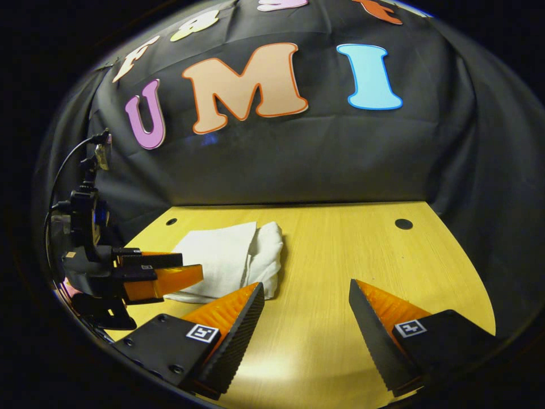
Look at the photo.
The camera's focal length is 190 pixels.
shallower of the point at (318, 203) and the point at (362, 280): The point at (362, 280)
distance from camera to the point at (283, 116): 17 inches
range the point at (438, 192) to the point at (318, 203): 18 inches
